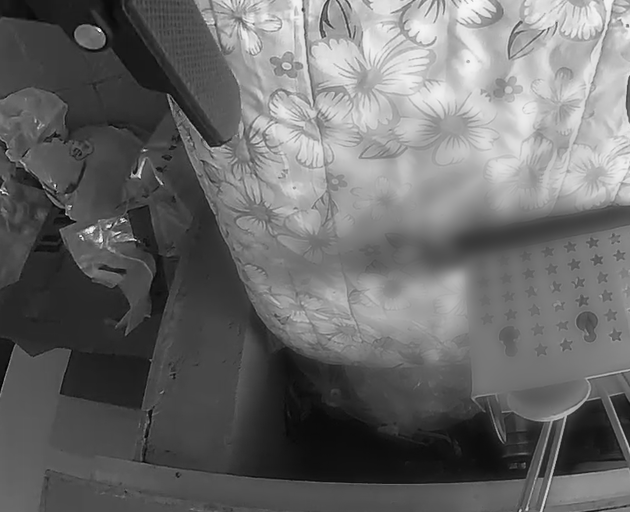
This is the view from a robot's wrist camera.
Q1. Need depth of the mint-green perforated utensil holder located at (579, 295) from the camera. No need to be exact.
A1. around 13 inches

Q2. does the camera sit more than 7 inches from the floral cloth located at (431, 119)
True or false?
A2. true

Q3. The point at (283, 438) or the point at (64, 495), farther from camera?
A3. the point at (283, 438)

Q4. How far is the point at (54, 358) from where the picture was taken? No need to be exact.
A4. around 52 inches

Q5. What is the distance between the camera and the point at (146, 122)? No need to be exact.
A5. around 39 inches

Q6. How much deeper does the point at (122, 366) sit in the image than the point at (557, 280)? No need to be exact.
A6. around 35 inches

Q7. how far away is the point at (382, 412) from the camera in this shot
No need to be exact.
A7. around 26 inches

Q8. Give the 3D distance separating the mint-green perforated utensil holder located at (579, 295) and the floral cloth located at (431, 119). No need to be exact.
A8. around 7 inches

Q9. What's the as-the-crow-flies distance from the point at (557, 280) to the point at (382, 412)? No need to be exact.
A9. around 16 inches

